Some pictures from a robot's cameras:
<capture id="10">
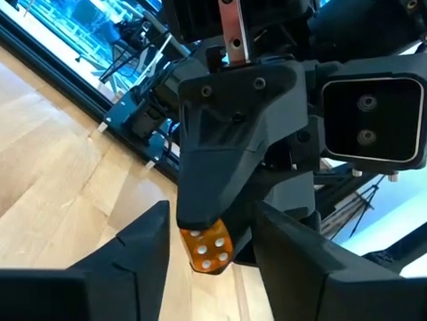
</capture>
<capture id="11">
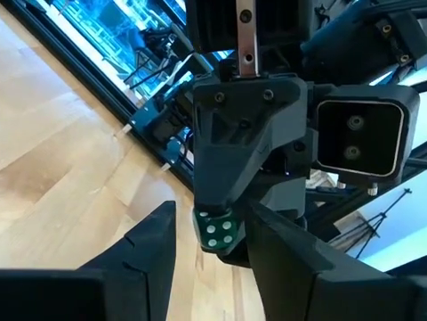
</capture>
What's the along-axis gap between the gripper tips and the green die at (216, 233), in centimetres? about 1.0 cm
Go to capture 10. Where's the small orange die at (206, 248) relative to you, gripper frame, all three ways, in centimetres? left by 0.1 cm, down by 0.8 cm and back by 1.0 cm
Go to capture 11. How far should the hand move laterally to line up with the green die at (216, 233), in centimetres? right by 0.5 cm
